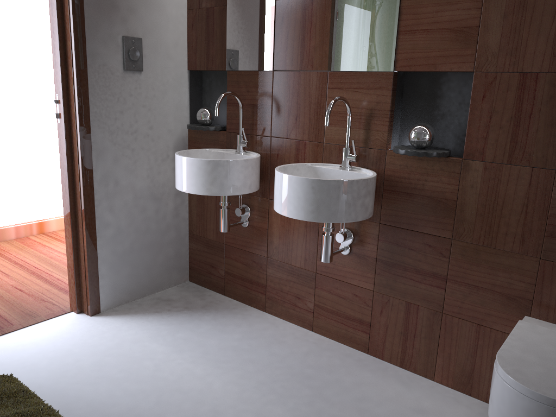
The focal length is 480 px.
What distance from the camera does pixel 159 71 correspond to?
2567 mm

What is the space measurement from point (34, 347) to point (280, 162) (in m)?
1.43

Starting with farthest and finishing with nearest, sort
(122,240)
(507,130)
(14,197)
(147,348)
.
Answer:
(14,197)
(122,240)
(147,348)
(507,130)

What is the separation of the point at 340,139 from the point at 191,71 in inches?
42.1

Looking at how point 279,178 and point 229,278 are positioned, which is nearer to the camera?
point 279,178

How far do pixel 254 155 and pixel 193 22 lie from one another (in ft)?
2.75

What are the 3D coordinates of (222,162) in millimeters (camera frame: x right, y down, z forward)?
(-248, -207, 2171)

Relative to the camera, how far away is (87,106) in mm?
2288

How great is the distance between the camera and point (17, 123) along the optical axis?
3.56 m

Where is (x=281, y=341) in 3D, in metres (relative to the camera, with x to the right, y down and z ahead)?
(0.02, 0.65, 2.33)

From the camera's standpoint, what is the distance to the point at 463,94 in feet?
6.22

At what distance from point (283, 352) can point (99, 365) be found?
81cm

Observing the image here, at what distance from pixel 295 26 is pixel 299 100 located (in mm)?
329

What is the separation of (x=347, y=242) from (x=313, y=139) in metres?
0.50

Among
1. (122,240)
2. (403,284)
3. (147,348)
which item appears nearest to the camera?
(403,284)

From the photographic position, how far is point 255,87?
7.92 feet

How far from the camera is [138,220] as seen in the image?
2.64 m

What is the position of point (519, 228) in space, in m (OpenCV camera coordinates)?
(0.87, 0.07, 1.74)

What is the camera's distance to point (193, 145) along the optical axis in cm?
278

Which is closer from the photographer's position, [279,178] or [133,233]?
[279,178]

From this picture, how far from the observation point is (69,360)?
210cm

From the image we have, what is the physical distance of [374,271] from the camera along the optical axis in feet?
7.05

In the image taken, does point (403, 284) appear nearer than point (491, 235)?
No
